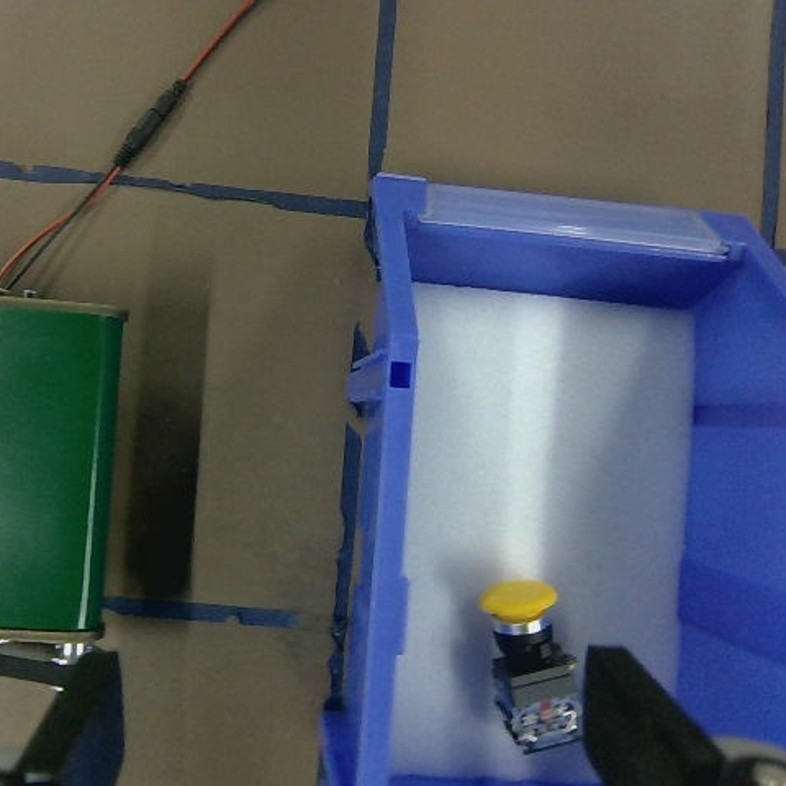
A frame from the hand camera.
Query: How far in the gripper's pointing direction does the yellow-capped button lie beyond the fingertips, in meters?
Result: 0.217
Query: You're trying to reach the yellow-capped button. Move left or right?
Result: right
